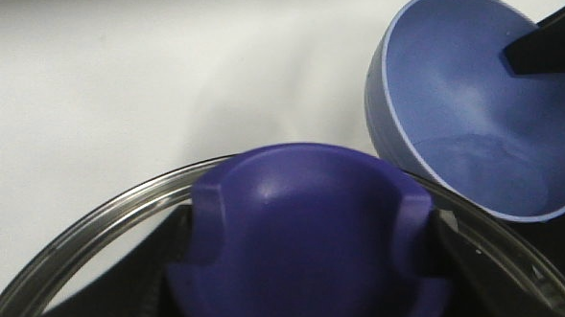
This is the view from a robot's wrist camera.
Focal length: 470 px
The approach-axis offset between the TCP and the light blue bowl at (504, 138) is 19.1 cm.
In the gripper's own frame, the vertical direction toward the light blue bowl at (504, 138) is down.
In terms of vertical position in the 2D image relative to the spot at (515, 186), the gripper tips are further down.
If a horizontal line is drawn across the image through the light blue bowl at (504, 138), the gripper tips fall below it.
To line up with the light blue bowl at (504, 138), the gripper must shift right.
